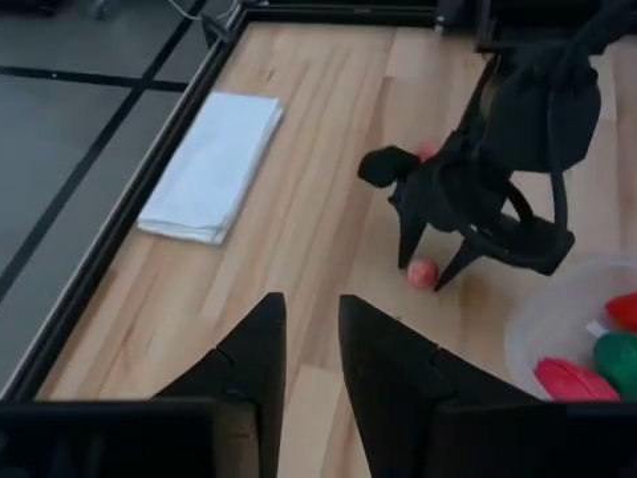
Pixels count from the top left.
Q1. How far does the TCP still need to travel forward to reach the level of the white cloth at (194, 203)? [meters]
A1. 0.413m.

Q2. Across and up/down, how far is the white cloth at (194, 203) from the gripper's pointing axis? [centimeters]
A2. Left by 10.7cm, down by 7.8cm.

